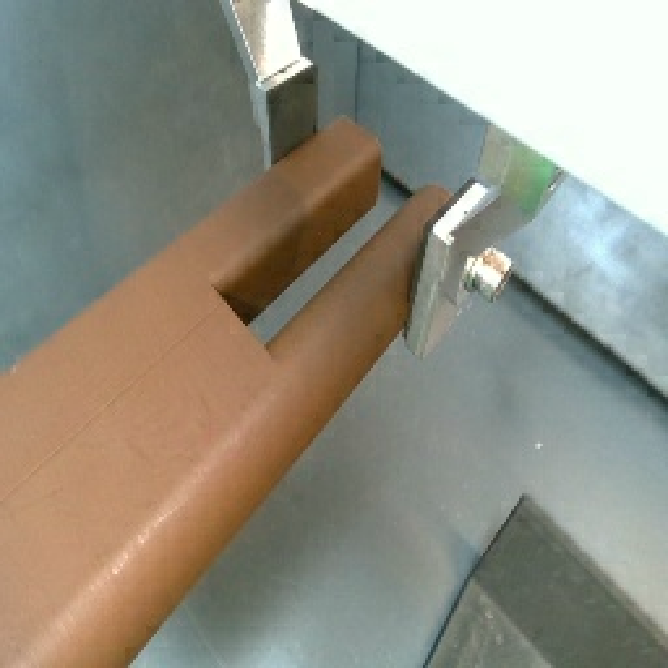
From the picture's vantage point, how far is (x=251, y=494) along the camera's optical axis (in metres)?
0.102

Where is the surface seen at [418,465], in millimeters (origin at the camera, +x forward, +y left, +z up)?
(229, -52, -54)

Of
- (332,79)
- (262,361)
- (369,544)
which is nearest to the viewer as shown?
(262,361)

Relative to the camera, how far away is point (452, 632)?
0.187m

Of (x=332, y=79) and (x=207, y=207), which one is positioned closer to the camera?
(x=207, y=207)

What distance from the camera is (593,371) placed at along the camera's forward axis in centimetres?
26.2

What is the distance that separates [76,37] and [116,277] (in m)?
0.099

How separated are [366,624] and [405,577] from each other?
0.026 meters

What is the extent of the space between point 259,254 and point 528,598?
0.549ft

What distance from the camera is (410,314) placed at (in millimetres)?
131

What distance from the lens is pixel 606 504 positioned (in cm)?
22.4

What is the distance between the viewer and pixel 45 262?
220 mm

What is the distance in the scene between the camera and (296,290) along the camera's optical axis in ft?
0.913

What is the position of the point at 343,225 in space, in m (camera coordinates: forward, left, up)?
(0.158, -0.006, 0.032)

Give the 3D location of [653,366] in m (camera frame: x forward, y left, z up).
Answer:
(0.247, -0.200, -0.014)

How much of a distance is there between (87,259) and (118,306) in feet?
0.465

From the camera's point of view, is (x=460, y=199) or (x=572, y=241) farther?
(x=572, y=241)

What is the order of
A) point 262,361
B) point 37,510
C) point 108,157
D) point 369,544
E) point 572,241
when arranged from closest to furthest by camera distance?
point 37,510, point 262,361, point 369,544, point 108,157, point 572,241

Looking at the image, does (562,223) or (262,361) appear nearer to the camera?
(262,361)

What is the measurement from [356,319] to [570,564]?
0.137 metres

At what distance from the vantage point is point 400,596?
19.9 centimetres

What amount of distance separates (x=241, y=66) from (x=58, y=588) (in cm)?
26.1

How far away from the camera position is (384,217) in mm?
313
